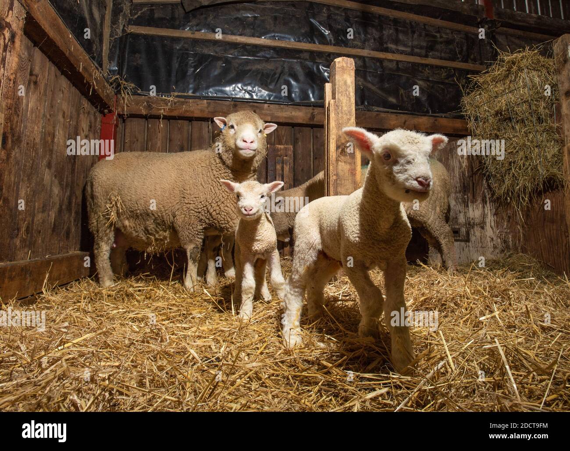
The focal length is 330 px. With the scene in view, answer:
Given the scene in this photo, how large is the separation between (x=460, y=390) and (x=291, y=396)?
86cm

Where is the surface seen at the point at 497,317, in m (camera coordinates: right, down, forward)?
(1.65, 0.72, 2.53)

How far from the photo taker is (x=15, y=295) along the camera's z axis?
284 centimetres

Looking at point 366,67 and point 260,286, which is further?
point 366,67

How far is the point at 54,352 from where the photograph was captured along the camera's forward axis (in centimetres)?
201

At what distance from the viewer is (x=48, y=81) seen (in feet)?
11.4

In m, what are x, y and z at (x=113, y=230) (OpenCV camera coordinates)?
(-2.36, 0.07, 4.46)

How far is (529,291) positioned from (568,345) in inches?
54.7

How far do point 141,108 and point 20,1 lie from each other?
7.67 feet

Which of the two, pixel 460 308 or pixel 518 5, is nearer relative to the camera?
pixel 460 308

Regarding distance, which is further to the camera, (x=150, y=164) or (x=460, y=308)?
(x=150, y=164)

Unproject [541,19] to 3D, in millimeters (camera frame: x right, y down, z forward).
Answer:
(5019, -4029, 6355)

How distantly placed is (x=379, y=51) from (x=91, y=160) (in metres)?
5.18

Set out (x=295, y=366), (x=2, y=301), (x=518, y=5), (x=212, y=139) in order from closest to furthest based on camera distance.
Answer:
(x=295, y=366) → (x=2, y=301) → (x=212, y=139) → (x=518, y=5)

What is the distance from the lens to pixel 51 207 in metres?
3.65

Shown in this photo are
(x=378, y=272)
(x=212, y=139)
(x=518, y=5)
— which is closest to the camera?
(x=378, y=272)

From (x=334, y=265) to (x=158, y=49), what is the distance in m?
4.67

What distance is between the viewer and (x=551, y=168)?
4.69 metres

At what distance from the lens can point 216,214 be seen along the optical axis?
13.3 feet

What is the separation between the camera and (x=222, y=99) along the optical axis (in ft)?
17.2

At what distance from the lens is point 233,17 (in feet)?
18.2

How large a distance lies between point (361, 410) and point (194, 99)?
4.95 meters

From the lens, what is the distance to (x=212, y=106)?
5.16 meters
